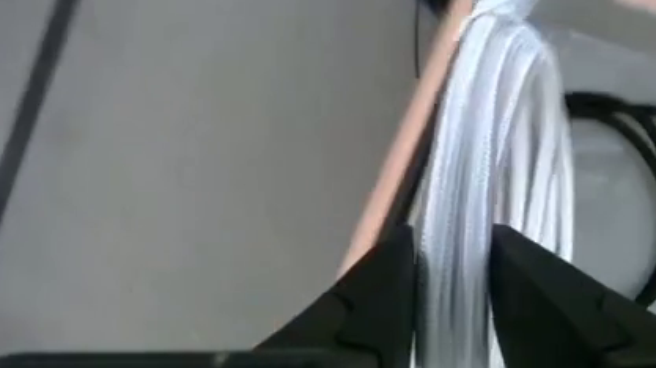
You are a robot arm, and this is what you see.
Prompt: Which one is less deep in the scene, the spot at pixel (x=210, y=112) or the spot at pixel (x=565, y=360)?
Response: spot at pixel (x=565, y=360)

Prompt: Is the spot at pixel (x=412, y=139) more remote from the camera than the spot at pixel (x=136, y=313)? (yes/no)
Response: no

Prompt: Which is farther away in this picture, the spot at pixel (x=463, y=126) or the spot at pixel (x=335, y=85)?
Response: spot at pixel (x=335, y=85)

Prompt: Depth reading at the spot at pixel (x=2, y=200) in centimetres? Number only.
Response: 146.3

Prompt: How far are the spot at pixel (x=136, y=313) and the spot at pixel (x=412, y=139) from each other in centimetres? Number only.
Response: 123.9

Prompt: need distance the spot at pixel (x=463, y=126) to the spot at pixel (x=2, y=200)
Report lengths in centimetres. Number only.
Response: 161.6

